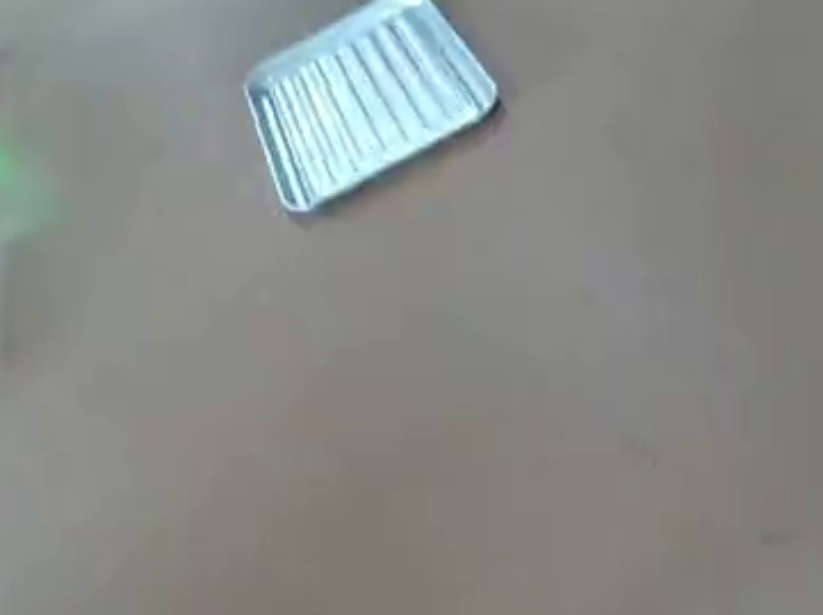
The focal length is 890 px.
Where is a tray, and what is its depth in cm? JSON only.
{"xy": [388, 80], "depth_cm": 79.5}
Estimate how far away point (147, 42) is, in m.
1.056
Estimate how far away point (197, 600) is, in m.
0.524
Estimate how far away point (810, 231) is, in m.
0.530
